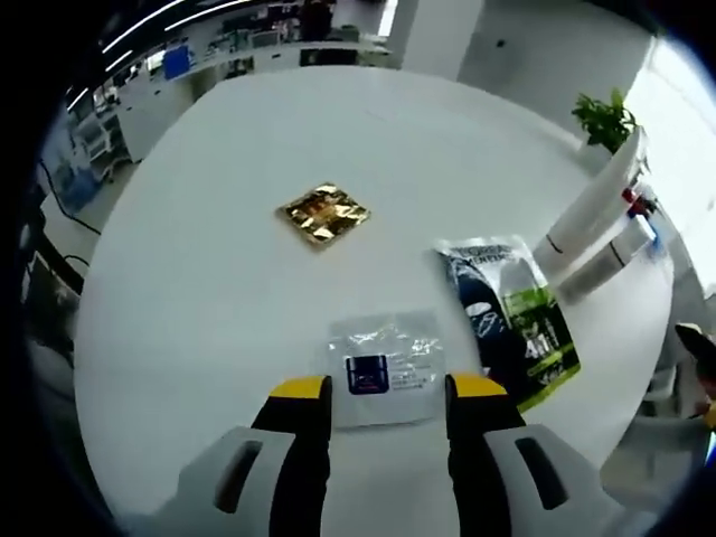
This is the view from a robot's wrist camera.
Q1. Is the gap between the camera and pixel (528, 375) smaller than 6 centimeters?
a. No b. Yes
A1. a

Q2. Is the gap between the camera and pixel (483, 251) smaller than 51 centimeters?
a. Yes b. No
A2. a

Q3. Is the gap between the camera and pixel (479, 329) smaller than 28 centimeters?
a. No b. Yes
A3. b

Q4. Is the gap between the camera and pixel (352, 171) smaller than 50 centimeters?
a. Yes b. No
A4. a

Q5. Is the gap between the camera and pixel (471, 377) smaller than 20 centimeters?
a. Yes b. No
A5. a

